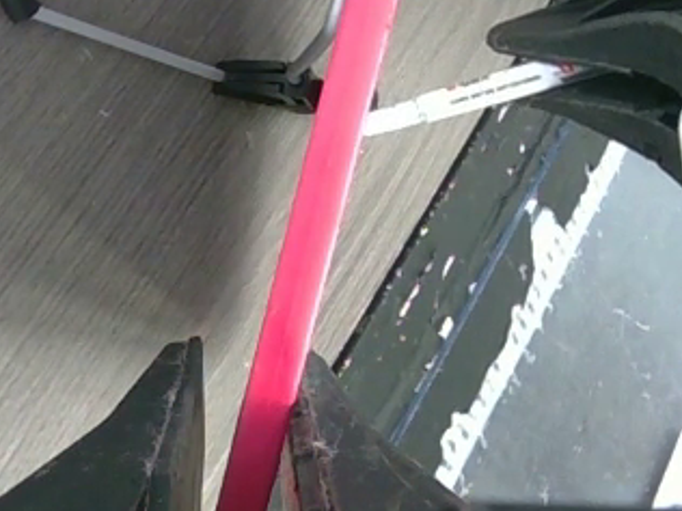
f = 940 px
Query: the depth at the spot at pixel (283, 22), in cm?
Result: Estimated at 39.8 cm.
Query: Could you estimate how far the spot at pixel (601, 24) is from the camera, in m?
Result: 0.293 m or so.
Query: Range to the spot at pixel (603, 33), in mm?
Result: The depth is 291 mm.
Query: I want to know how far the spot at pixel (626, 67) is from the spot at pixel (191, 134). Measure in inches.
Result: Just about 6.6 in.
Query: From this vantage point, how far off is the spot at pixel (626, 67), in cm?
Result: The depth is 28.9 cm.
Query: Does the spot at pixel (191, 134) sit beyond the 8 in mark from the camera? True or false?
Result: true
